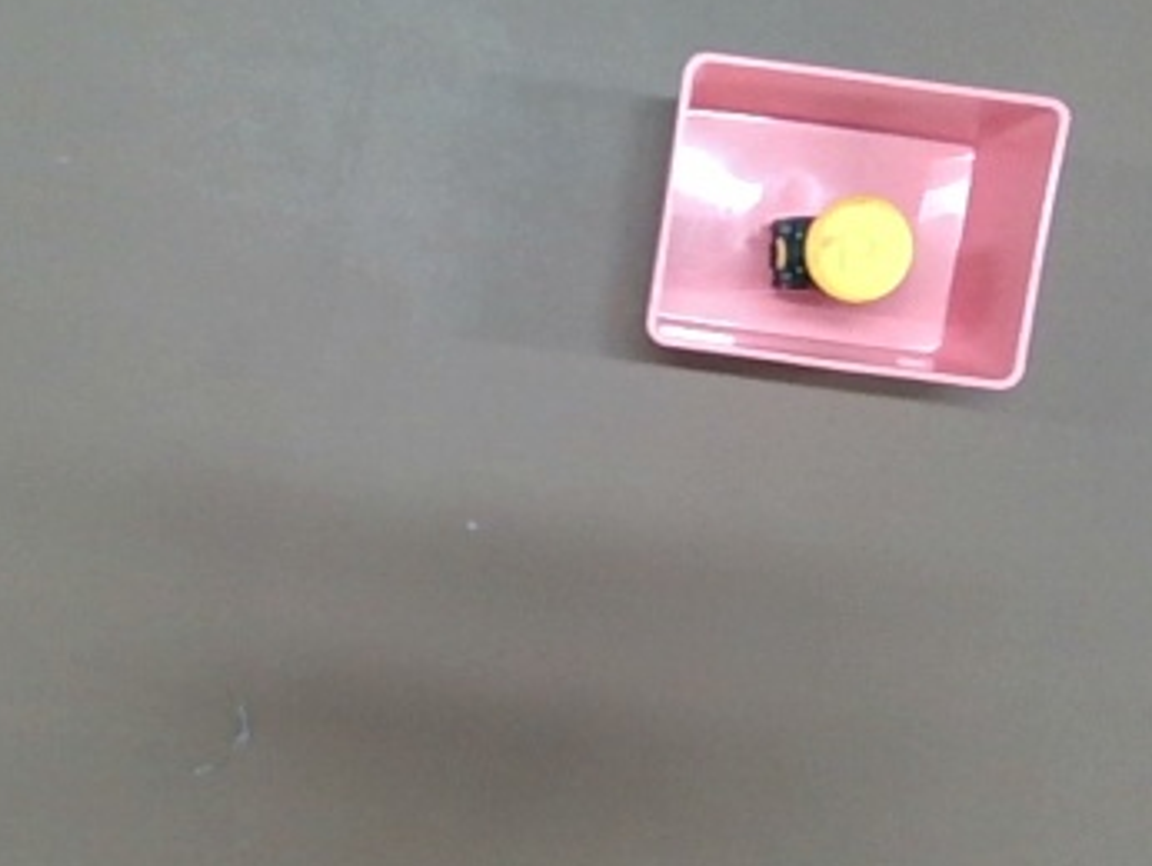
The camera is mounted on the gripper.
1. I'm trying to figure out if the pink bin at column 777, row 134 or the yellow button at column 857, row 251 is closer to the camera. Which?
The yellow button is closest.
